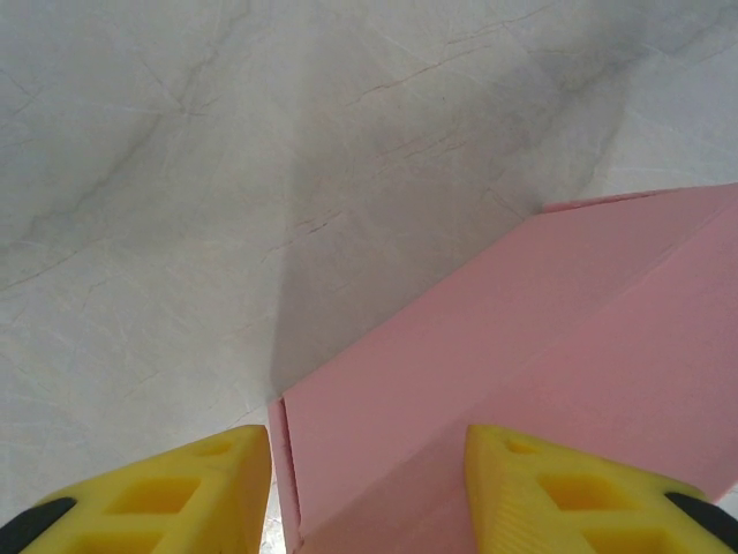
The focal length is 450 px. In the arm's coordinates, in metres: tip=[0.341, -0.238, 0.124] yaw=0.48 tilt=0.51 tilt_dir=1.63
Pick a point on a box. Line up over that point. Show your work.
Box: pixel (496, 346)
Spot straight below the gripper: (340, 409)
Offset right in the picture ≈ 0.037 m
Offset up in the picture ≈ 0.018 m
Picture right, in the arm's axes = (cos(yaw), sin(yaw)) = (cos(0.48), sin(0.48)) = (0.887, 0.462)
Picture up, in the arm's axes = (-sin(yaw), cos(yaw)) = (-0.462, 0.887)
Move = offset right · picture right + offset up · picture up = 0.037 · (0.887, 0.462) + 0.018 · (-0.462, 0.887) = (0.025, 0.033) m
Target = tip + move = (0.341, -0.238) + (0.025, 0.033) = (0.366, -0.205) m
Distance to move = √(0.025² + 0.033²) = 0.041 m
Lined up before moving (within 0.02 m)? 0.041 ≥ 0.02, so no
